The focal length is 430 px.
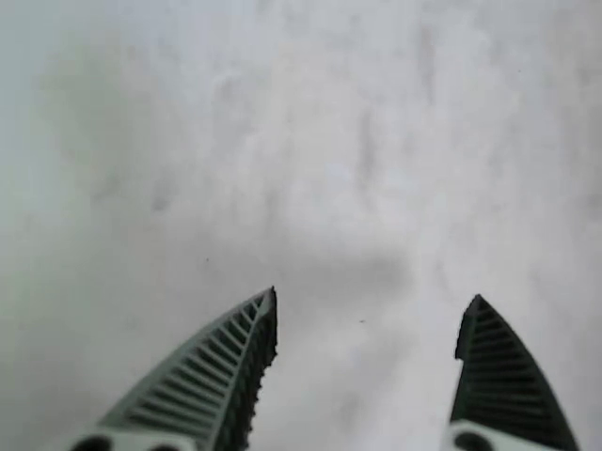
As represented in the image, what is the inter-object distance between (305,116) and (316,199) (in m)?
0.026

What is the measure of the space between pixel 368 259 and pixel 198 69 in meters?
0.082

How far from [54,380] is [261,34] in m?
0.136

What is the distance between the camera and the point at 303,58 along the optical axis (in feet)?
0.443

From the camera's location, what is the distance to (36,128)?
14.7cm

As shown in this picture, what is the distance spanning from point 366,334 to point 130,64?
11.7 centimetres

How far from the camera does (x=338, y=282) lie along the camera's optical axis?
0.446 ft

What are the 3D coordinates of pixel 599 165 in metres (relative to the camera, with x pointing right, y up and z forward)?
(0.090, 0.016, 0.125)

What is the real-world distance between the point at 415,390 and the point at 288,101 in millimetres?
99

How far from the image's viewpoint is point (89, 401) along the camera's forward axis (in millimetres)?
148

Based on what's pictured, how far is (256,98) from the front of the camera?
137 mm

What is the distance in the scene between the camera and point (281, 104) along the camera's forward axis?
136 millimetres

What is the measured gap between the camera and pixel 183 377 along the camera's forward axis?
0.288ft

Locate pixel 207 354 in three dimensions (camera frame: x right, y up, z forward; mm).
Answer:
(-18, -29, 93)

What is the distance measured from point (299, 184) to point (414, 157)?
0.036 m

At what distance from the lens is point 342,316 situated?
136 mm

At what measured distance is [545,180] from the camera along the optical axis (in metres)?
0.127

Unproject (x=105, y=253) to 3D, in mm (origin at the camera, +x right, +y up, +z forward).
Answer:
(-62, -11, 144)
